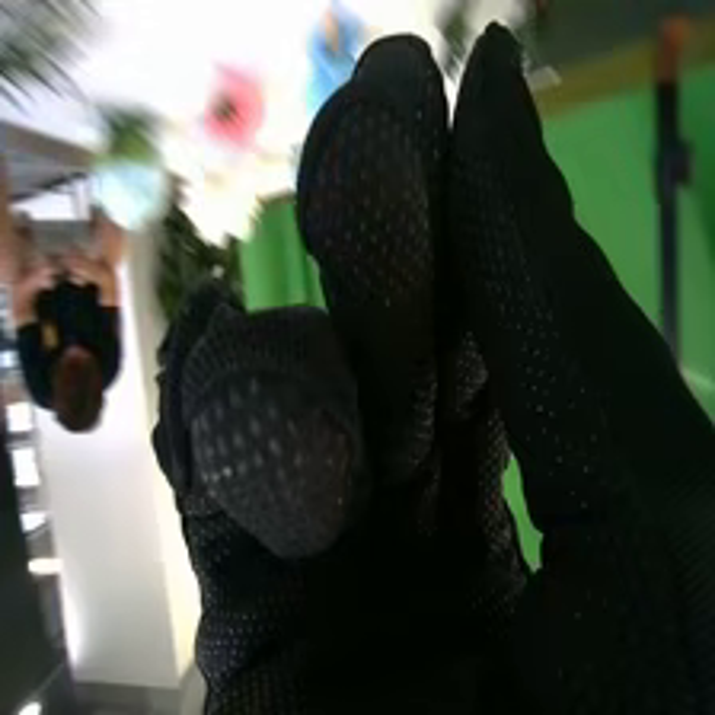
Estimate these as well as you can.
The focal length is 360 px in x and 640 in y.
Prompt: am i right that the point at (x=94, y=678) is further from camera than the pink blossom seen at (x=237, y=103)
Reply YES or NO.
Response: YES

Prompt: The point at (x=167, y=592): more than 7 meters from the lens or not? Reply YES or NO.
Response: NO

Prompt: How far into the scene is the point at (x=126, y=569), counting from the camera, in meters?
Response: 3.112 meters

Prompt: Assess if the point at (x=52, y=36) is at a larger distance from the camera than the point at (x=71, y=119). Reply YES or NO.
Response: NO

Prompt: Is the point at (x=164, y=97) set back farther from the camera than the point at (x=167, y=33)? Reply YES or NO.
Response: YES

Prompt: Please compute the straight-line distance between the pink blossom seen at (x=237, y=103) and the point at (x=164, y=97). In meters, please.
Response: 0.044 meters

